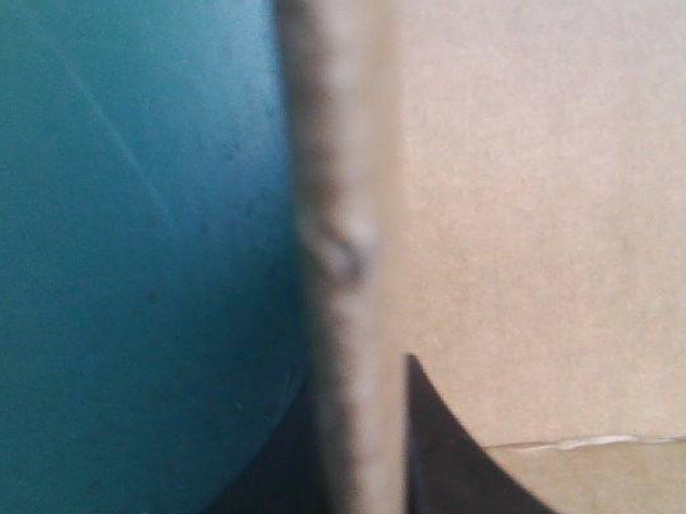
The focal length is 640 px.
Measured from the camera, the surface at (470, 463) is 8 cm away.
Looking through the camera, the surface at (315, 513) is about 7 cm away.
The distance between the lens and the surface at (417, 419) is 9 cm.
